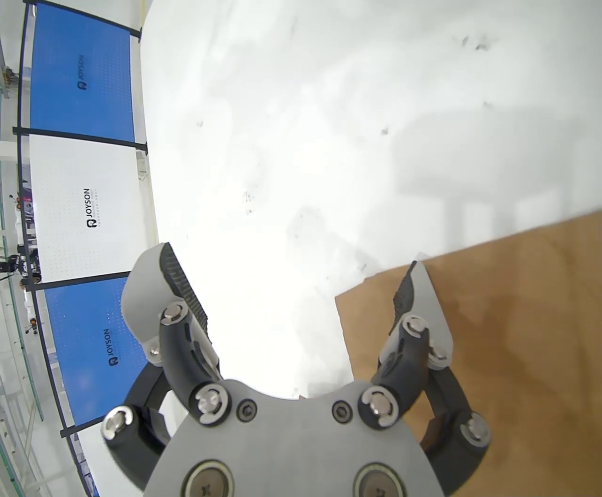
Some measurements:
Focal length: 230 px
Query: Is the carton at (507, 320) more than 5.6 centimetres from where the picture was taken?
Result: Yes.
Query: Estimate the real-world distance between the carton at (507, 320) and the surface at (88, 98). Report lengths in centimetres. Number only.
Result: 327
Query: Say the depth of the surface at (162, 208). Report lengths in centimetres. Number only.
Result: 40
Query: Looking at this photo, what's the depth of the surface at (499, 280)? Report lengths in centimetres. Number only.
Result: 10
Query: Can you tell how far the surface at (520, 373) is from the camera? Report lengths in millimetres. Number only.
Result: 97
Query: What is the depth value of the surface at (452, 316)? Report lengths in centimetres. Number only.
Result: 12
